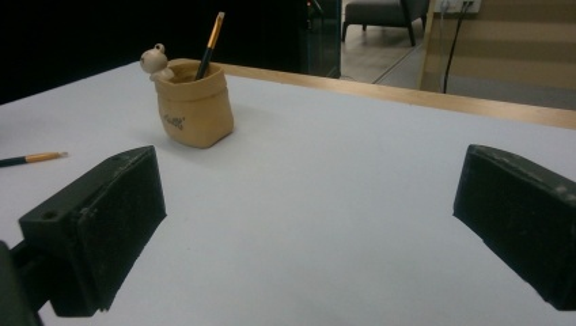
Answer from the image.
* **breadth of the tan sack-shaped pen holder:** 7.4 cm
